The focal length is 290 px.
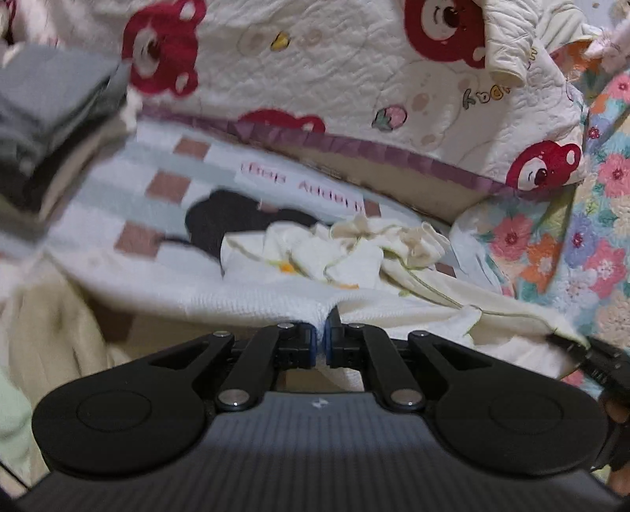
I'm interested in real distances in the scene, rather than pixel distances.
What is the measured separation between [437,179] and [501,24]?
16.94 inches

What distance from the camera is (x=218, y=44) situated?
0.471m

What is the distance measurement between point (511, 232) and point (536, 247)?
10.7 cm

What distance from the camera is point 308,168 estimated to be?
65.2cm

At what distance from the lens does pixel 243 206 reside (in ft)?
1.622

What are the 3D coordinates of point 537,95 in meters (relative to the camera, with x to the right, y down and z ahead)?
(0.540, -0.366, 0.500)

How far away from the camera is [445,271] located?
614mm

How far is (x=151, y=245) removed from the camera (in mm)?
372

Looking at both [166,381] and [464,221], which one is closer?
[166,381]

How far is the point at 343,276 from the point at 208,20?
0.552 meters

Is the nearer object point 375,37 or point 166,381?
point 166,381

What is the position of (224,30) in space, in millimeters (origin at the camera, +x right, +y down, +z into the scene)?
(-184, -424, 450)

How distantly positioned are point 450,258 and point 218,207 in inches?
20.88

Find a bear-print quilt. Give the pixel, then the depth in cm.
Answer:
[315,71], 52.5 cm

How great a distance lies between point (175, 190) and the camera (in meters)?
0.455

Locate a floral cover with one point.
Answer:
(591, 236)

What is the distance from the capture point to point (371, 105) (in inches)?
22.62

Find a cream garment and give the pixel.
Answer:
(354, 256)

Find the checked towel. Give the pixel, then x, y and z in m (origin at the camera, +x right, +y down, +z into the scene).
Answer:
[165, 185], at (-0.260, -0.101, 0.453)

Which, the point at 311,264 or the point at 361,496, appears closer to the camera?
the point at 361,496

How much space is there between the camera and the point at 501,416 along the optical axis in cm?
4.7
